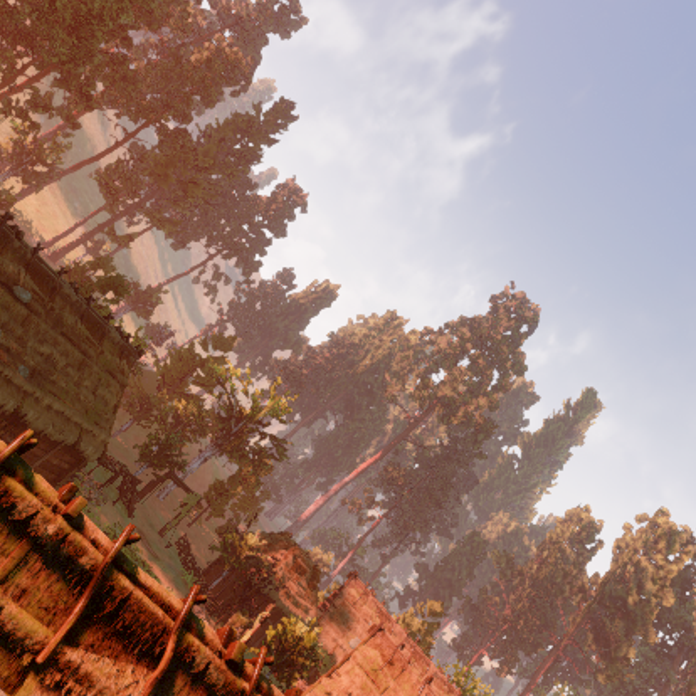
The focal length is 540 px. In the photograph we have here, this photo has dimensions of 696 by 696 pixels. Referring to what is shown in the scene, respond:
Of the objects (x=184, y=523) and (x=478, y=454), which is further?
(x=478, y=454)

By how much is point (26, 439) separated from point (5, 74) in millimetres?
50231

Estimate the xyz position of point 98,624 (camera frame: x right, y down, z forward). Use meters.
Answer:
(-3.78, 4.23, 9.33)

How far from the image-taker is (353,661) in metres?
27.0

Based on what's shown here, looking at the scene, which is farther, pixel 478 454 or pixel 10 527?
pixel 478 454

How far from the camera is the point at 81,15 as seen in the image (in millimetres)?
40592

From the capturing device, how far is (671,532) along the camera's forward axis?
244 ft

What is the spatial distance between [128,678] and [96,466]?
1198 inches

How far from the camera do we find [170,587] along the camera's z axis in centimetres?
3609

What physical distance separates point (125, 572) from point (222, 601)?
31.7 metres

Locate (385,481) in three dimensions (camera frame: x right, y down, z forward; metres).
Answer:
(6.01, 18.64, 78.63)

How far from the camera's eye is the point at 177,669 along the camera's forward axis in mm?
10010

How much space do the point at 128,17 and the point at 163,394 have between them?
33719mm

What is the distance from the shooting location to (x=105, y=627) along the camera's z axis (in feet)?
30.8

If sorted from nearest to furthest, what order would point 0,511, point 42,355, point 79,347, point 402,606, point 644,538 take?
point 0,511, point 42,355, point 79,347, point 644,538, point 402,606

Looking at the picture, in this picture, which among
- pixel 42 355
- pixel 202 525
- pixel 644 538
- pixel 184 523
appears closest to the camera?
pixel 42 355

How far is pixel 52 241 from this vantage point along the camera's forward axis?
63780 mm

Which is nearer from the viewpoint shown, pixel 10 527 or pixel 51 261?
pixel 10 527

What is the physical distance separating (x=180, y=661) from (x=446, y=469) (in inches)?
2900

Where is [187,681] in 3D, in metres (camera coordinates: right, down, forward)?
(-2.61, 5.59, 10.07)

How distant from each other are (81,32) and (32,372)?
2919 cm

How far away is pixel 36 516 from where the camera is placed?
9.01 meters

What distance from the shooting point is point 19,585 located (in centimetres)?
869
